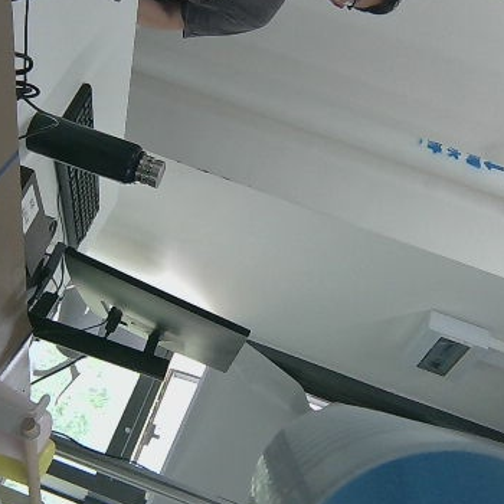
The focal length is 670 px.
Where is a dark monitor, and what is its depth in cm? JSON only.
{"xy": [185, 329], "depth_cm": 112.6}
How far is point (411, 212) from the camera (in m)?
2.497
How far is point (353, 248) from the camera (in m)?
2.496
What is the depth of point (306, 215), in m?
2.451
